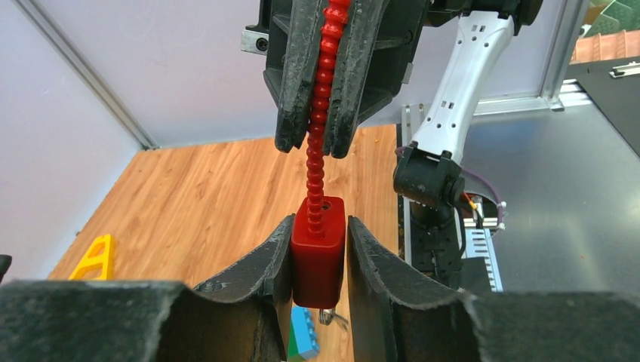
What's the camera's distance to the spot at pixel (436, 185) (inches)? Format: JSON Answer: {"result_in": 17}
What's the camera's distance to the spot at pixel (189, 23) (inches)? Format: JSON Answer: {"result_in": 26}
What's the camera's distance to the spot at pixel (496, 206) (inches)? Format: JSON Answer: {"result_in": 21}
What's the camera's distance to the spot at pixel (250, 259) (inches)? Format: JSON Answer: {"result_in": 4}
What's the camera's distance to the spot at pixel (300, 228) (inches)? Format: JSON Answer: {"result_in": 5}
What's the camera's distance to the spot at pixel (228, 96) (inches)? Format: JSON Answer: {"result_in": 31}
